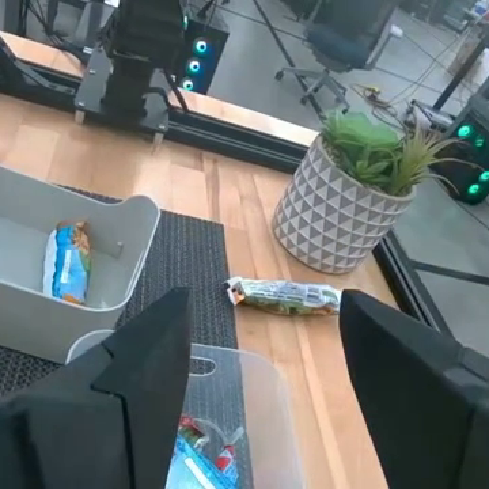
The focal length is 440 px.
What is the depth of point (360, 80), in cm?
396.5
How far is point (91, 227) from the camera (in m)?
0.406
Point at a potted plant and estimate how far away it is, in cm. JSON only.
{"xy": [351, 192], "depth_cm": 46.4}
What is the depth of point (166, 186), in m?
0.550
